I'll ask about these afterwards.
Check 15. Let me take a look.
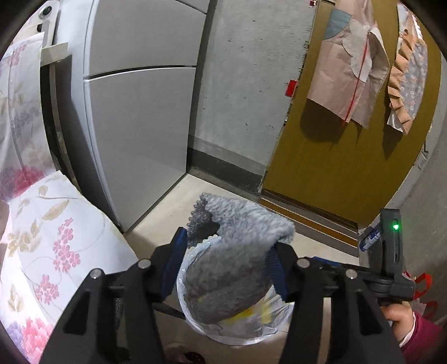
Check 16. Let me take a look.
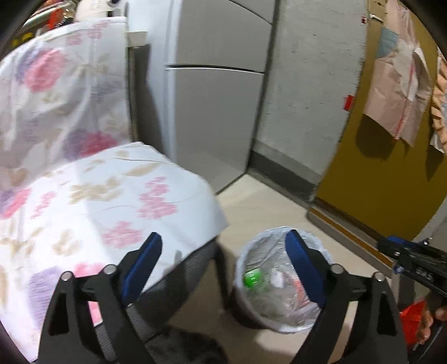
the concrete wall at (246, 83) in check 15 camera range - 68.1cm
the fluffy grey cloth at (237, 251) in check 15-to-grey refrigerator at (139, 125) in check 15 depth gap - 37.7cm
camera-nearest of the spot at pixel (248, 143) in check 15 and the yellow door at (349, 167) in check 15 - The yellow door at (349, 167) in check 15
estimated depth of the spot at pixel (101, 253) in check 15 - 14.2cm
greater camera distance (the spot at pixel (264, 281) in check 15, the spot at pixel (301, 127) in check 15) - The spot at pixel (301, 127) in check 15
